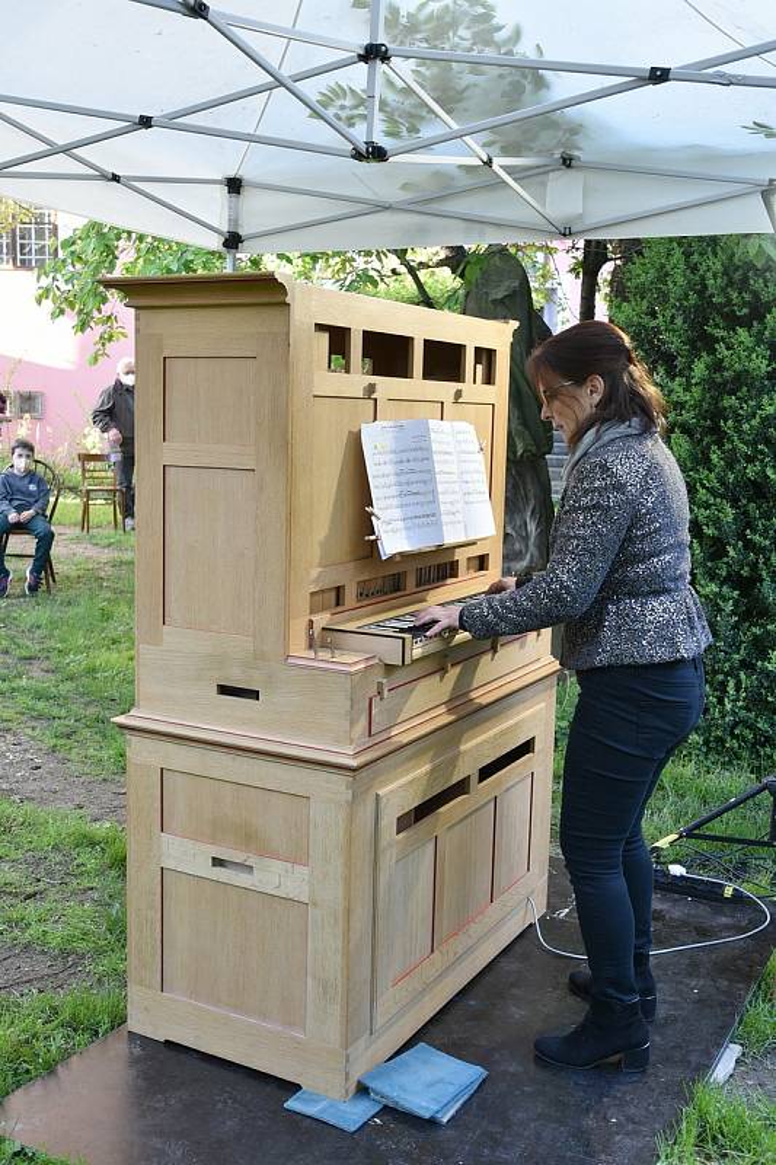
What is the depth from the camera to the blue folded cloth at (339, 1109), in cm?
287.7
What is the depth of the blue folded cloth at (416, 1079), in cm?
297.1
